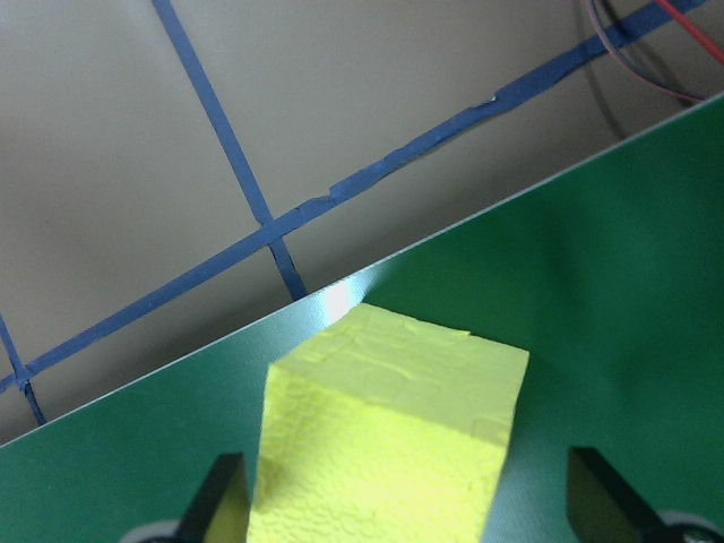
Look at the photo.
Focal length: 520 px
**What is the true 3D distance from the spot at <491, 46> to the spot at <106, 206>?**
roughly 24.2 centimeters

**Measure how far the spot at <274, 492> and the spot at <146, 18> are from each other.**
roughly 26.6 centimeters

**Estimate depth: the spot at <106, 206>.**
roughly 32.2 centimeters

**Please report the distance between the lens and the spot at <274, 492>.**
roughly 14.1 centimeters

**what depth is the spot at <687, 270> at**
roughly 15.0 centimeters

**Please tell me the depth of the spot at <528, 97> as seen from the camera.**
roughly 22.1 centimeters

**If I'm looking through this camera, how far away is the spot at <146, 18>?**
roughly 28.9 centimeters

**how far away is the spot at <594, 53> from the camera in this shot**
roughly 21.0 centimeters

